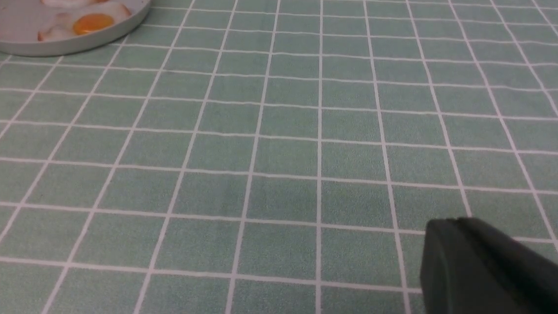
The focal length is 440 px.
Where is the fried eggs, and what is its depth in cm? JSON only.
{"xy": [92, 23], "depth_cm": 44.7}
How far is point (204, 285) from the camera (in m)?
0.254
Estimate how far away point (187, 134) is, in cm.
34.7
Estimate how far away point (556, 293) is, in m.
0.082
